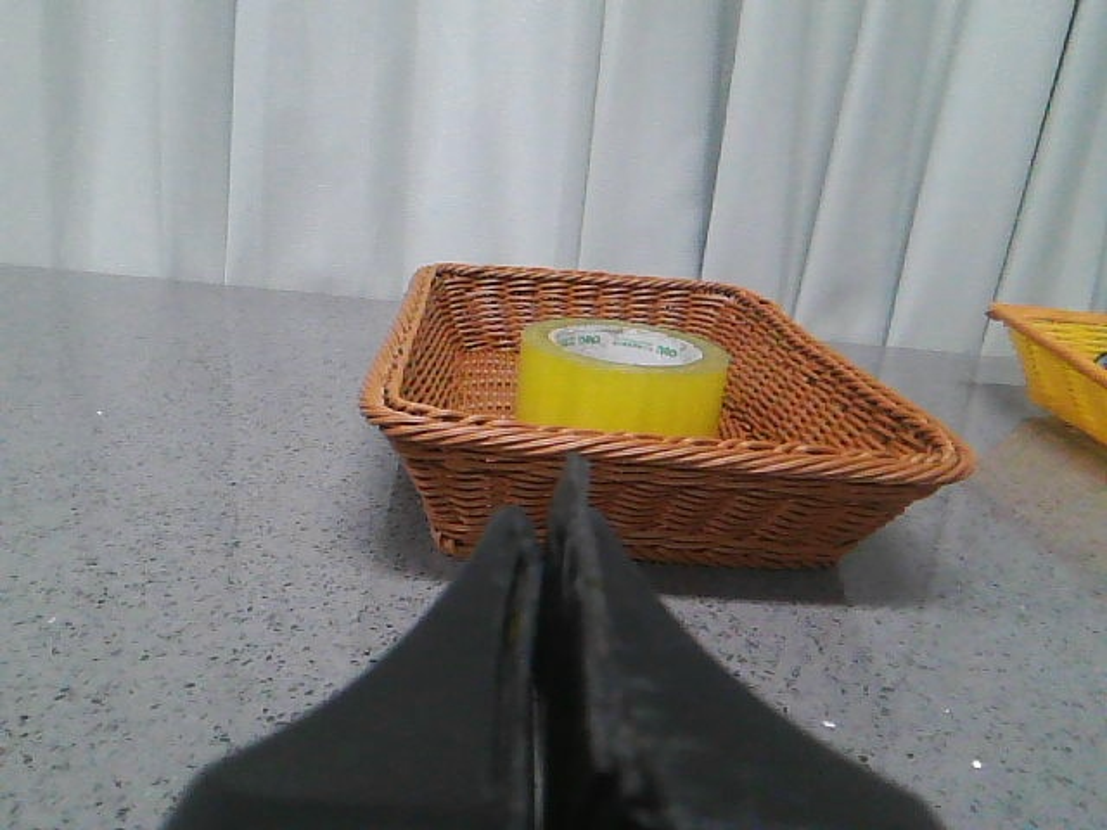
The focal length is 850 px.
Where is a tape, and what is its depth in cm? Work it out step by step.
Pixel: (613, 376)
Edges: (519, 366), (723, 386)
Span in pixels = √((723 − 519)² + (386 − 366)²) = 205 px
Physical span ≈ 10.4 cm
Depth = focal length × physical span / span in pixels = 850 × 10.4 / 205 = 43.1 cm
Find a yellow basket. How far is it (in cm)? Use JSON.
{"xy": [1050, 363], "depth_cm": 58.8}
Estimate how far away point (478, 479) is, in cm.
31.6
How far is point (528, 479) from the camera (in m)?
0.315
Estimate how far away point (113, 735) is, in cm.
23.6
